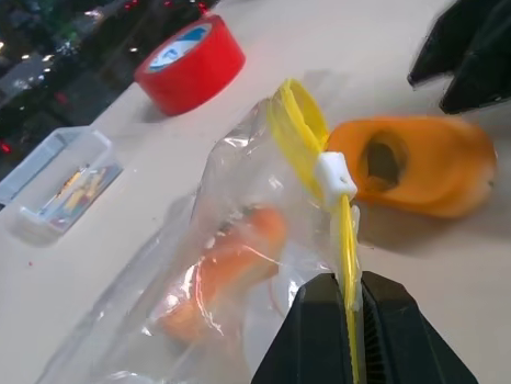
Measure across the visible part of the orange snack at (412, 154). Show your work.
Real span: about 3.7 cm
Opposite edges: (412, 117), (412, 211)
Span in pixels = 211 - 117 = 94 px
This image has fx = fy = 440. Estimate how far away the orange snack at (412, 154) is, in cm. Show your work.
Distance from the camera = focal length * real span / span in pixels = 440 * 3.7 / 94 = 17.3 cm
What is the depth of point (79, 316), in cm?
27.5
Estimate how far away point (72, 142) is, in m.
0.44
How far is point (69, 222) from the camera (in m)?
0.39
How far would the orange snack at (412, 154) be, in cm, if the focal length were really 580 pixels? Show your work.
Distance from the camera = focal length * real span / span in pixels = 580 * 3.7 / 94 = 22.8 cm
